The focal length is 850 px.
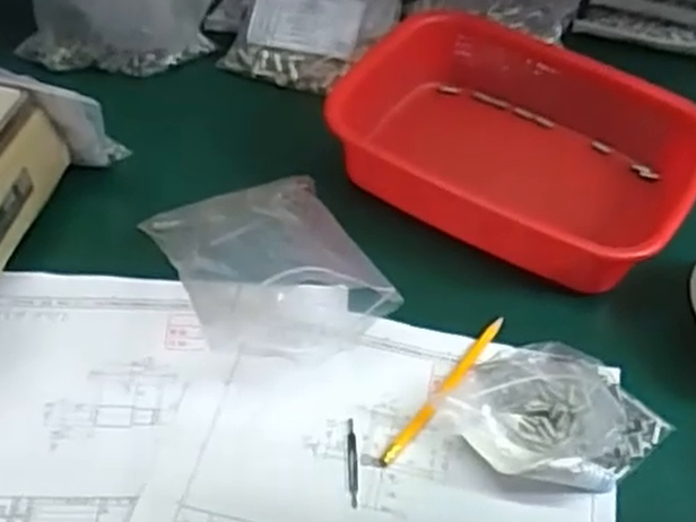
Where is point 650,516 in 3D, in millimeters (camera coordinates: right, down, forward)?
(198, 168, 552)

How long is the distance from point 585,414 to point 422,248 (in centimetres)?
19.4

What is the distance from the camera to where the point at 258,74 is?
791 millimetres

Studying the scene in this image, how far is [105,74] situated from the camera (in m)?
0.78

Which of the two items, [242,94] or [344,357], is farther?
[242,94]

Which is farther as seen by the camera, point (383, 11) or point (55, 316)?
point (383, 11)

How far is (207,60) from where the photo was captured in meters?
0.80

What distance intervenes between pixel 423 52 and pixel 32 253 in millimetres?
378

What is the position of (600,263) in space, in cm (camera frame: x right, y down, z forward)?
(18.4, 0.2, 61.7)

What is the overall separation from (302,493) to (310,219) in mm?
205

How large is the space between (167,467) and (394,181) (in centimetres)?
26.7

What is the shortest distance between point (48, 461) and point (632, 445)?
1.249ft

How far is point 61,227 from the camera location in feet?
2.20

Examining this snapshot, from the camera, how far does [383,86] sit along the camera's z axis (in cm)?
70.1

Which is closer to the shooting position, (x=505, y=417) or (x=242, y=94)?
(x=505, y=417)

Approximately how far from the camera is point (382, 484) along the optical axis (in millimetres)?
555

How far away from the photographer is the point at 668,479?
56.0 cm

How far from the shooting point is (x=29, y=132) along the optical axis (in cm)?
62.0

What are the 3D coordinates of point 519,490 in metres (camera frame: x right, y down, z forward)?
(0.112, 0.151, 0.555)

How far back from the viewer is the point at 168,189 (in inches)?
27.97

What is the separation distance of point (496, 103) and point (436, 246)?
17.7 cm
